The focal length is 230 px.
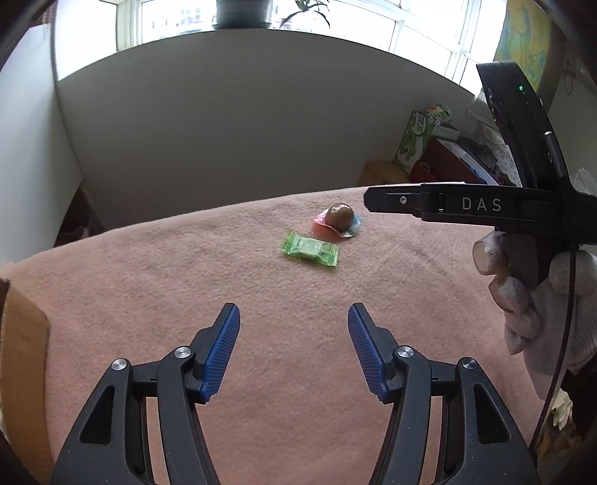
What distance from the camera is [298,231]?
208 millimetres

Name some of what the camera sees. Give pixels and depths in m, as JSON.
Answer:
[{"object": "pink-and-blue plastic packet", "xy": [338, 218], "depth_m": 0.208}, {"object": "pink fleece cloth", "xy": [261, 283], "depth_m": 0.172}]

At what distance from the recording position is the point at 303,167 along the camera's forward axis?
712mm

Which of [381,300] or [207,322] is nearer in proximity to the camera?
[207,322]

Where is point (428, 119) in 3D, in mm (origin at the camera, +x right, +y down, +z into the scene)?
(448, -432, 588)

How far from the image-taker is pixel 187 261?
175mm

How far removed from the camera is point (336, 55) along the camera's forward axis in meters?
0.44

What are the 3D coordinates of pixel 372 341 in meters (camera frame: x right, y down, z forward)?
(0.030, 0.036, 0.080)

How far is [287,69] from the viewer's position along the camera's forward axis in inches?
17.48

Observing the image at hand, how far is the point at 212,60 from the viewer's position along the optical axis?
14.39 inches

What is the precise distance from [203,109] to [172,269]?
475 millimetres

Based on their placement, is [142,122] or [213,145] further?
[213,145]

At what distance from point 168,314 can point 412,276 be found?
0.21 metres

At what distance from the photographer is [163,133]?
0.46 m

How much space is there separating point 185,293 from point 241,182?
57.6 centimetres

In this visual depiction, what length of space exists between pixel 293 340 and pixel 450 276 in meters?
0.17

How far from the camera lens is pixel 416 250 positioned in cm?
21.2

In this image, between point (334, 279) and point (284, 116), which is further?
point (284, 116)
